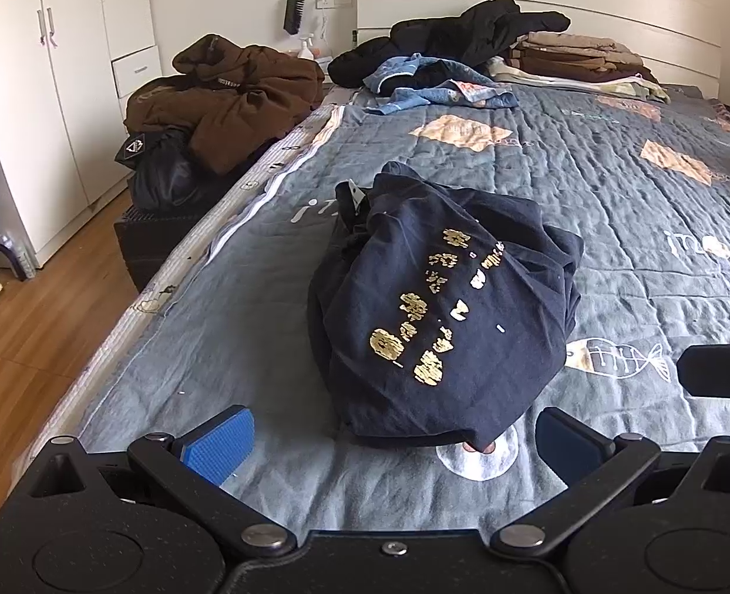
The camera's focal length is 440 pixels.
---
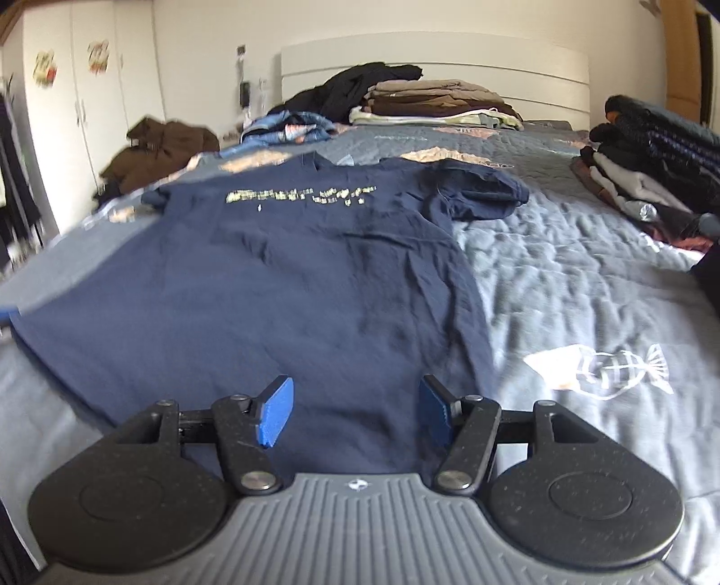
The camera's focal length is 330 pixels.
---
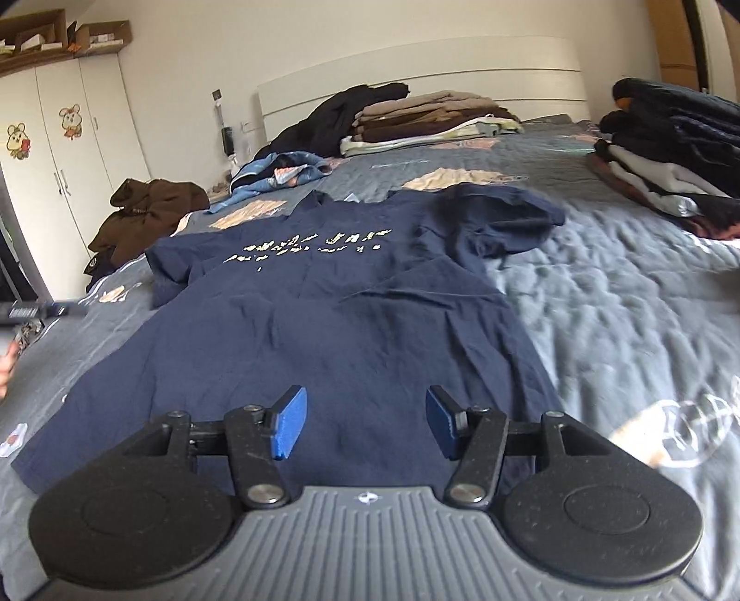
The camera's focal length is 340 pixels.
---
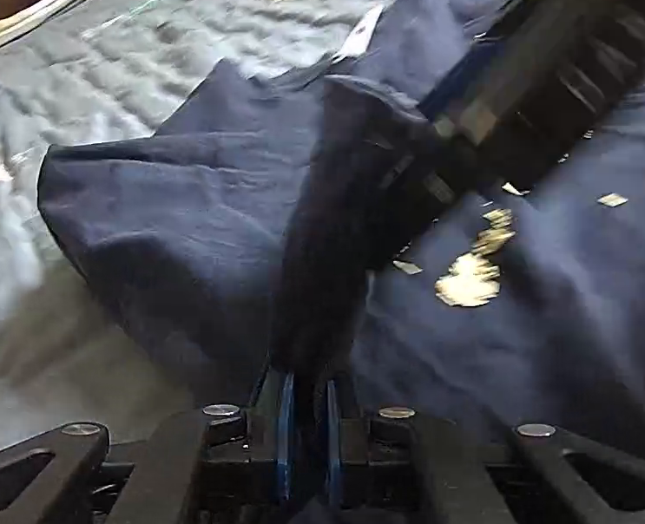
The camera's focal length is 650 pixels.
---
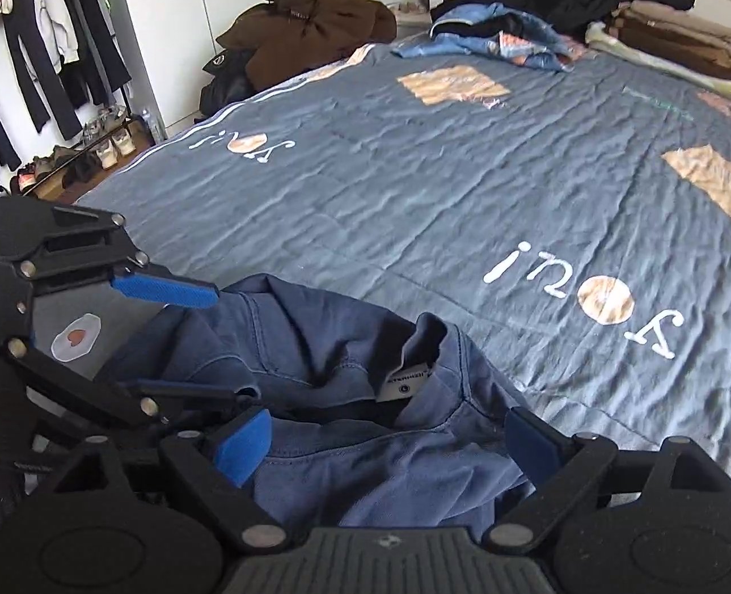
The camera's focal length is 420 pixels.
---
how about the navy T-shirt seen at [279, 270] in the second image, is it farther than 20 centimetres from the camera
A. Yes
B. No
A
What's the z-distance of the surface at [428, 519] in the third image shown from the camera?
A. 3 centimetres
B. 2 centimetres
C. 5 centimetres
C
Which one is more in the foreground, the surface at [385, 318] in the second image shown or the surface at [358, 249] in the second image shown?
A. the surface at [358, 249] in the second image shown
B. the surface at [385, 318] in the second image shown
B
